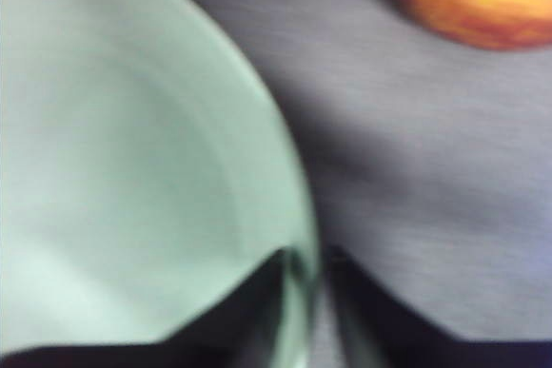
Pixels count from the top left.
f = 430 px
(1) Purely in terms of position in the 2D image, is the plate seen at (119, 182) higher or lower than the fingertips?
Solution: Higher.
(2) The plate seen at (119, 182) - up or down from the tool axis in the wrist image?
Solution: Up.
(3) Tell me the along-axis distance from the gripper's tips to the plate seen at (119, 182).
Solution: ~0.025 m.
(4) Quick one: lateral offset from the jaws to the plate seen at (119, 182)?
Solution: 0.066 m left.
